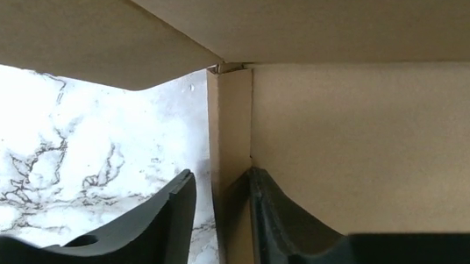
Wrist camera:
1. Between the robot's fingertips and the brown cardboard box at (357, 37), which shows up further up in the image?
The brown cardboard box at (357, 37).
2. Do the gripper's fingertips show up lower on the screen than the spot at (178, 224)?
No.
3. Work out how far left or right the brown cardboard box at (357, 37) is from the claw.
4.1 centimetres to the right.
